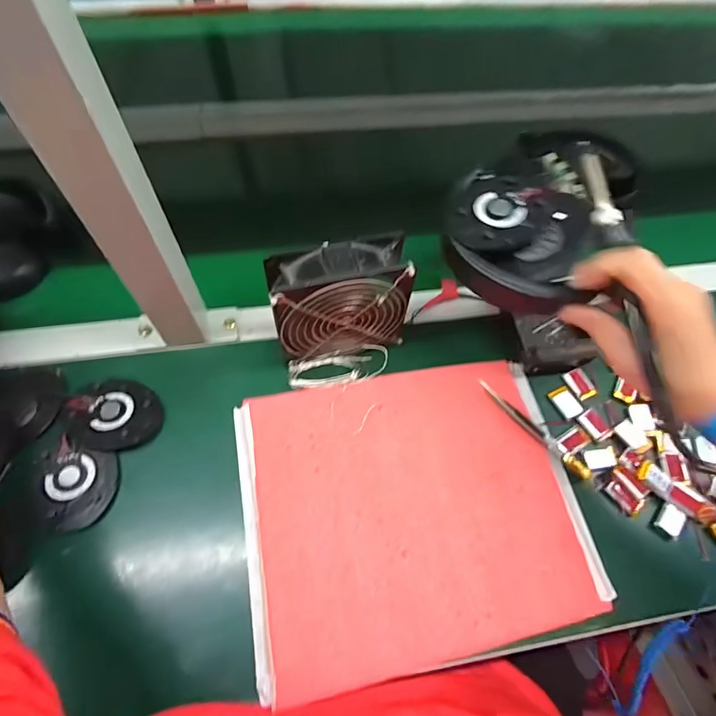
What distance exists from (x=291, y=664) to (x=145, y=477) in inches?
7.44

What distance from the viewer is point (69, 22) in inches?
8.29

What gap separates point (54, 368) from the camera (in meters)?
0.396

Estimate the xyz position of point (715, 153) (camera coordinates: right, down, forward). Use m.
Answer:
(1.032, -0.590, 1.214)

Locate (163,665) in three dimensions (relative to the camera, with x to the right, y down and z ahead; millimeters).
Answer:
(-138, 218, 298)

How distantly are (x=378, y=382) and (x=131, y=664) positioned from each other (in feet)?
0.938

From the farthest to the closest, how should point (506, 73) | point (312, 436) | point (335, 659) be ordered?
point (506, 73) → point (312, 436) → point (335, 659)

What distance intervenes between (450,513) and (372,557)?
7.5cm

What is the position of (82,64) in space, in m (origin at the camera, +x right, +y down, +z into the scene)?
(-0.145, -0.155, 0.221)

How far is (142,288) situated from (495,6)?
1.048 metres

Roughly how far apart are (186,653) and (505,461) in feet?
0.957

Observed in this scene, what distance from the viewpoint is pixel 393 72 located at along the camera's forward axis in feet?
3.552

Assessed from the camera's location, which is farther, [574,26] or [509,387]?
[574,26]

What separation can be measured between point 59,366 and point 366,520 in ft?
1.047

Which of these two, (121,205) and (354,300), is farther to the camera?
(354,300)

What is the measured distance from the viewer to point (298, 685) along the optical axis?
0.293 metres

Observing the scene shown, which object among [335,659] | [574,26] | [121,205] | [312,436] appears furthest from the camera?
[574,26]

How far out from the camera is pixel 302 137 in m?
0.778

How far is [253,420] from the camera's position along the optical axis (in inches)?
15.09

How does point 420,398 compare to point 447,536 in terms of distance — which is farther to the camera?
point 420,398

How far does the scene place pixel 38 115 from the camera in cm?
22.2

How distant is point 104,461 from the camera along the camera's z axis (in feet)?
1.184

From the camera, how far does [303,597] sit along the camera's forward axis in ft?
1.043
